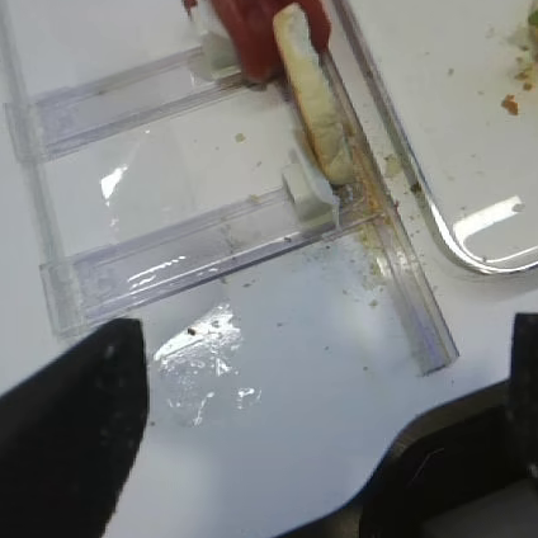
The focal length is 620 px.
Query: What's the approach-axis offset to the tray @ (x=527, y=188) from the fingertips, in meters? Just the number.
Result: 0.212
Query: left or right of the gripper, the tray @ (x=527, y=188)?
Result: right
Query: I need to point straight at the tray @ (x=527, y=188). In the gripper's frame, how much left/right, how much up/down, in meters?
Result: right: 0.110; down: 0.038
